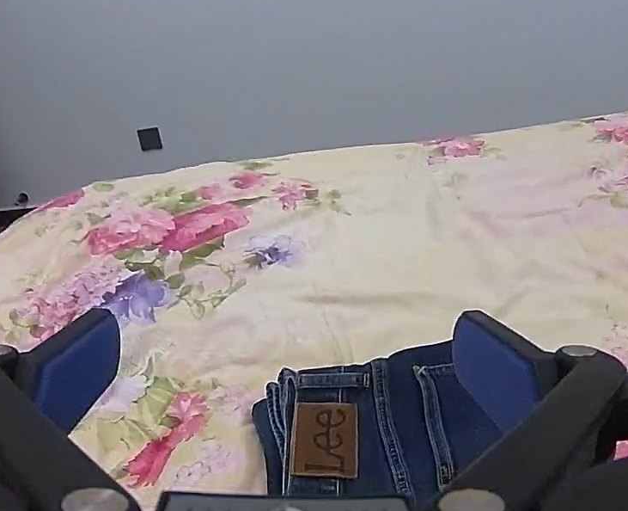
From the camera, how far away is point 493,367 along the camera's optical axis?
4.81 inches

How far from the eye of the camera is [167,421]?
0.58 meters

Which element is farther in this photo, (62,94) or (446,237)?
(62,94)

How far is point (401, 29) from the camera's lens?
192.2cm

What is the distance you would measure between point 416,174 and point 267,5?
1.21 meters

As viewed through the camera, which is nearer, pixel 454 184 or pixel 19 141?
pixel 454 184

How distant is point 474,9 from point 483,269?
1.43m

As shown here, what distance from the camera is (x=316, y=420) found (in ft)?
1.69

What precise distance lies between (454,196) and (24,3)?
1.79 m

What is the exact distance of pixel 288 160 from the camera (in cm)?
107.9

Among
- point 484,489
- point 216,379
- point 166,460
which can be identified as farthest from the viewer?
point 216,379

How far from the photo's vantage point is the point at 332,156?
1056mm

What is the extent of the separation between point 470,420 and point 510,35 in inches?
66.89

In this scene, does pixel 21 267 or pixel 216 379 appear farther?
pixel 21 267

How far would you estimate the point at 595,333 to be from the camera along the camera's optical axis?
602 mm

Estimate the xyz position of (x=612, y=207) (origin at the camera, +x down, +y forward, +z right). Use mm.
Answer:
(-52, 768, 389)

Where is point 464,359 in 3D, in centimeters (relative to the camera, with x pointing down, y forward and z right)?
(2.3, 13.9, 3.3)

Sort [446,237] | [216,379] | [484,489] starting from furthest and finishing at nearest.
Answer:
[446,237]
[216,379]
[484,489]

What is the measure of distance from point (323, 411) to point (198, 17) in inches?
68.00

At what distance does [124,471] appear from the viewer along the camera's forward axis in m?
0.53

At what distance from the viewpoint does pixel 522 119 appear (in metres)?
2.04

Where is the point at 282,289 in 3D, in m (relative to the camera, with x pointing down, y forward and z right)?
(0.039, 0.736, -0.036)

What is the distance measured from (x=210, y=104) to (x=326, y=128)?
40.0cm
